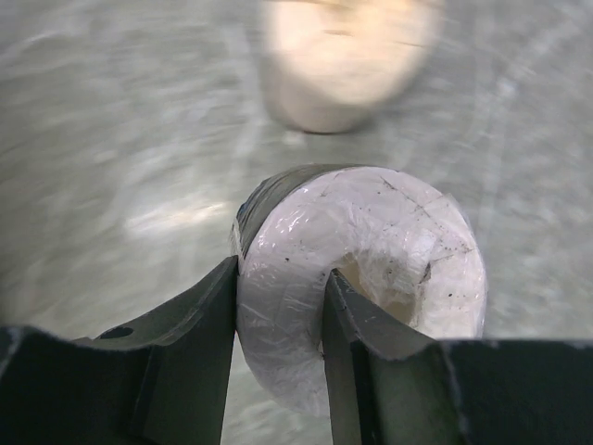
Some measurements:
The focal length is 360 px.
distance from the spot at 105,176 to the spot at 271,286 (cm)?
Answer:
Roughly 27.3 cm.
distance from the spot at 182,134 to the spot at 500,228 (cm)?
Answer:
Roughly 33.9 cm.
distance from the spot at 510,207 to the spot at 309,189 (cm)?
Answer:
Roughly 33.9 cm.
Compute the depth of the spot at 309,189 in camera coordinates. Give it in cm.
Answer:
I'd estimate 12.7 cm.
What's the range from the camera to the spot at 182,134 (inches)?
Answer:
Approximately 13.5 in.
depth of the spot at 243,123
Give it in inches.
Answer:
Somewhere near 13.7 in.
